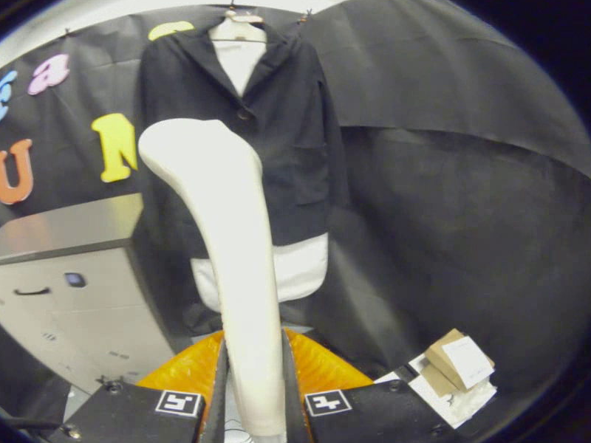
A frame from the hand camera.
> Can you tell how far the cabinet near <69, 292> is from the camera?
8.7 in
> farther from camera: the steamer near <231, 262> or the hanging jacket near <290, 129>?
the hanging jacket
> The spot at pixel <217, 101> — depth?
12.4 in
